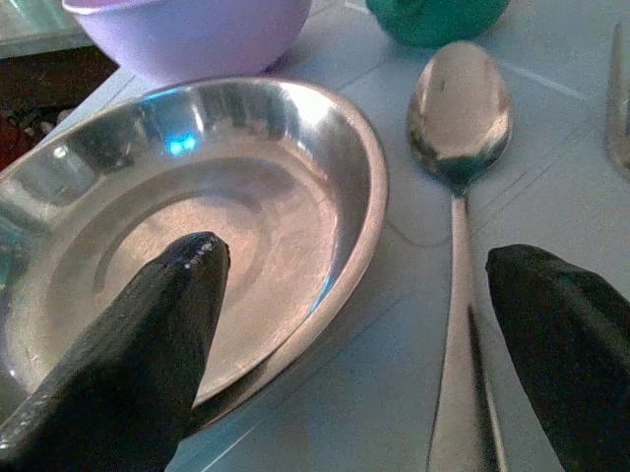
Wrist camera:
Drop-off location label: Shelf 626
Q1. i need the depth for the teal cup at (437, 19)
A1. around 20.0 centimetres

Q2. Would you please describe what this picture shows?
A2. Two dark gripper fingers reach over a pale surface holding a shiny dish, a spoon, and some purple and green items near the top edge.

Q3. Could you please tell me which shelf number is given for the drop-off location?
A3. The drop-off location is shelf 626.

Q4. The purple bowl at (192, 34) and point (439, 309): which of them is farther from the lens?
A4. the purple bowl at (192, 34)

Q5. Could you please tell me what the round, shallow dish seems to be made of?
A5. Shiny metal

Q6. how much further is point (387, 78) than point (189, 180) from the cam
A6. around 3.3 centimetres

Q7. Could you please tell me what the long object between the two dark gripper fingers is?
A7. A spoon

